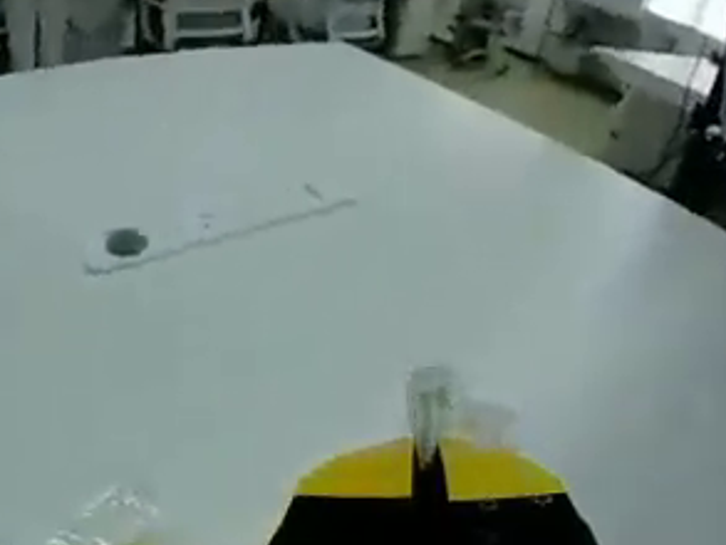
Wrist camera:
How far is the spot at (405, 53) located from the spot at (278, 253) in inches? Roughly 158.9 inches.
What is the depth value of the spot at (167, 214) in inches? Roughly 19.6 inches.
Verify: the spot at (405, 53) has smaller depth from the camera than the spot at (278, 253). No.
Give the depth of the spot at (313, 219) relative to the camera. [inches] Roughly 21.0 inches.
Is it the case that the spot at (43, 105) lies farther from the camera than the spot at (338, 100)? No.
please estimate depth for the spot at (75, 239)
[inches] Roughly 17.3 inches.
